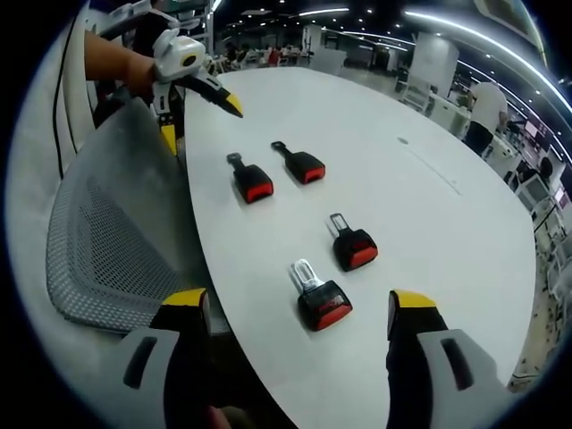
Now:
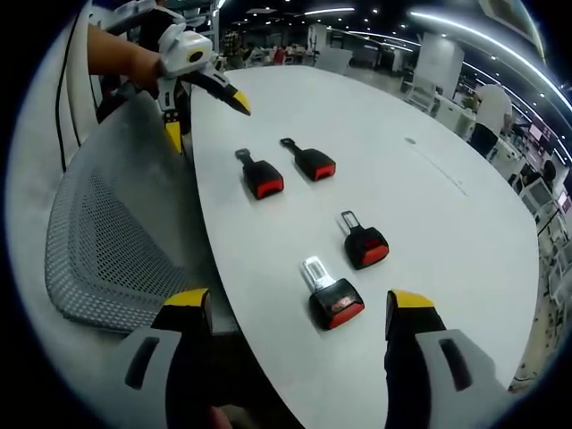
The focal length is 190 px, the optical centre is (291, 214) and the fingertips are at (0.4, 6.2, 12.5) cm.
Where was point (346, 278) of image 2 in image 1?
[334, 280]
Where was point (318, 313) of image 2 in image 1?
[306, 314]
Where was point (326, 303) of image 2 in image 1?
[314, 305]
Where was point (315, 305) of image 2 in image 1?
[303, 306]
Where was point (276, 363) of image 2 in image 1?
[267, 363]
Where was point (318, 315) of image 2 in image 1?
[307, 317]
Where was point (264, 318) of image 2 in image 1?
[256, 319]
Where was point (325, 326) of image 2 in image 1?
[314, 327]
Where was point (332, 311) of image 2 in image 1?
[319, 312]
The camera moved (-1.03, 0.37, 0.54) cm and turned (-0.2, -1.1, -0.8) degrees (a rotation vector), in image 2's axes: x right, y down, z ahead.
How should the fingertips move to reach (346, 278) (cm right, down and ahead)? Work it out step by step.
Same point in image 1: (334, 280)
Lens distortion: small
Corrected for the turn = (334, 280) rotated by (0.2, 1.1, 0.8) degrees = (337, 280)
Parallax in x = 337 - 346 = -9 px, too small to triangulate
Depth by eye ≈ 23.5 cm
Right of the camera ≈ 7.3 cm
Down from the camera ≈ 8.5 cm
Offset = (right, down, depth) - fingertips = (7.3, 8.5, 23.5) - (0.4, 6.2, 12.5) = (6.9, 2.3, 11.0) cm
Would the fingertips close on that exact spot? no
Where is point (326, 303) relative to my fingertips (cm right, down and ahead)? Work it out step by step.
Same point in image 1: (314, 305)
Lens distortion: too large to triangulate
Depth by eye ≈ 19.1 cm
Right of the camera ≈ 3.9 cm
Down from the camera ≈ 9.9 cm
Offset = (right, down, depth) - fingertips = (3.9, 9.9, 19.1) - (0.4, 6.2, 12.5) = (3.5, 3.7, 6.6) cm
Would the fingertips close on that exact spot? no
